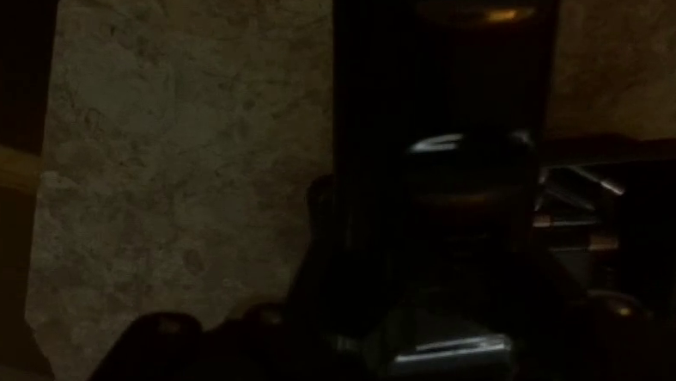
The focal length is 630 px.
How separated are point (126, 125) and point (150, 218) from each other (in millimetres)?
56

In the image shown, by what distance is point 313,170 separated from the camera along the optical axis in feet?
1.112

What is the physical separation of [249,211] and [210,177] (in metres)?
0.029

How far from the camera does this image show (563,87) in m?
0.317

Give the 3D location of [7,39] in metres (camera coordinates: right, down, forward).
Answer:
(-0.467, -0.213, 0.869)

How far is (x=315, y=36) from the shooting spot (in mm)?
307

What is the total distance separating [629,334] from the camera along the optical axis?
0.383 ft

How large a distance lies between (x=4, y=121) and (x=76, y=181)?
2.259ft

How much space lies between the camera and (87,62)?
0.314 meters

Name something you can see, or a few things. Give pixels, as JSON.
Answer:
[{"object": "blk remote", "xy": [450, 78]}]

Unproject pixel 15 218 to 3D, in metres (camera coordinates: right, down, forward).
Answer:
(-0.436, 0.038, 0.830)

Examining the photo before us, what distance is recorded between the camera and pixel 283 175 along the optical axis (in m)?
0.341

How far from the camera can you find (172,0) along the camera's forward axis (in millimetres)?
301

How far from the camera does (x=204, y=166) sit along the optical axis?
1.111 feet

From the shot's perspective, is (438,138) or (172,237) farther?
(172,237)

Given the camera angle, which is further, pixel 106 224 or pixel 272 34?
pixel 106 224

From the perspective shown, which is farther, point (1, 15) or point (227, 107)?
point (1, 15)

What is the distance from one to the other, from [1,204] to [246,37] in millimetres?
692
